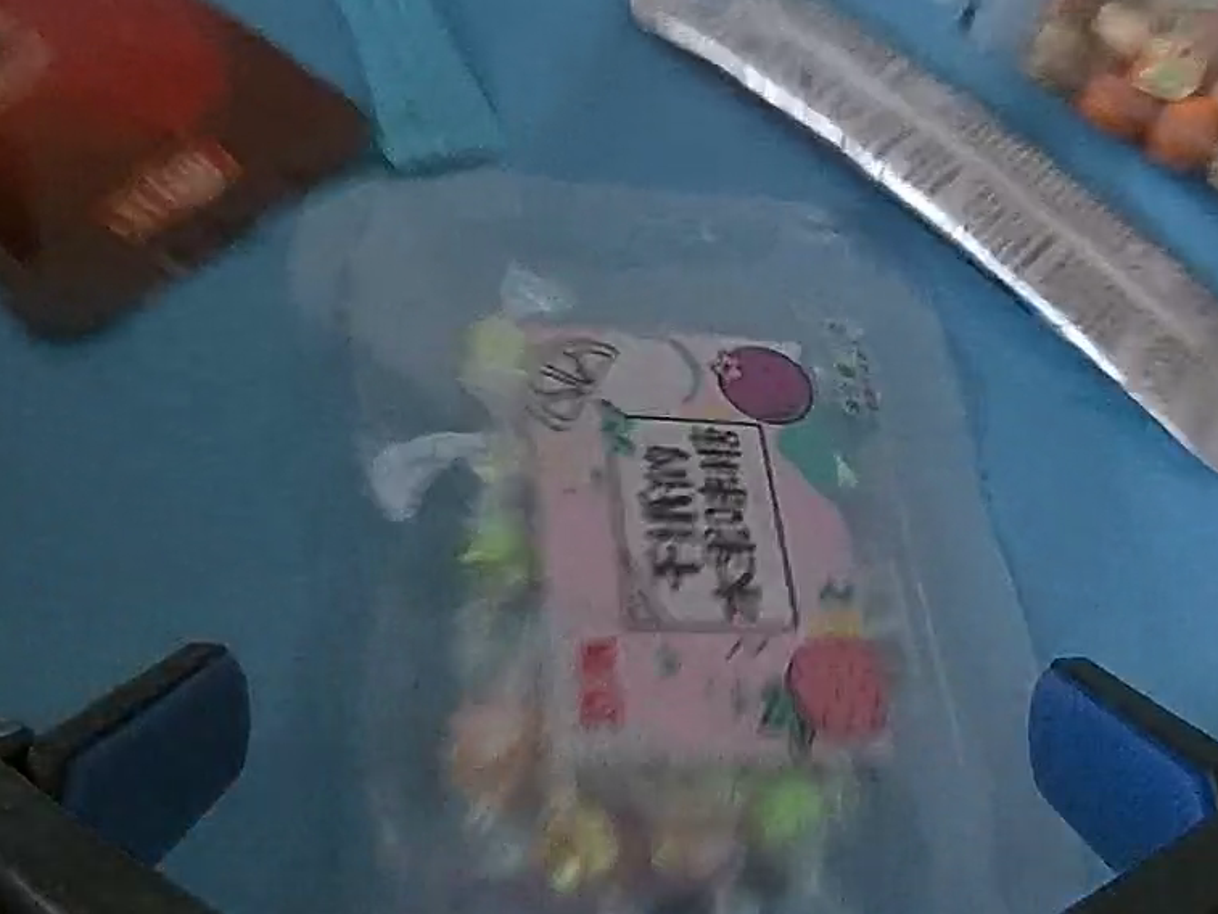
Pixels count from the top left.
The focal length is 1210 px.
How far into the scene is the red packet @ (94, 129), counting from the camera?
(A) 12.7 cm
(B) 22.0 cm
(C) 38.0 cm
B
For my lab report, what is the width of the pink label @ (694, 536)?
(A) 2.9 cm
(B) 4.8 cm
B
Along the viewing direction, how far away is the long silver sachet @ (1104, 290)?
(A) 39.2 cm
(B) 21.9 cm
B
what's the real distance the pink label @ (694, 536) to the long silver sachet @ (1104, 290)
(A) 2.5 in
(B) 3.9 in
B
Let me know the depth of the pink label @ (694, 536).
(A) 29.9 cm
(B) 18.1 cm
B
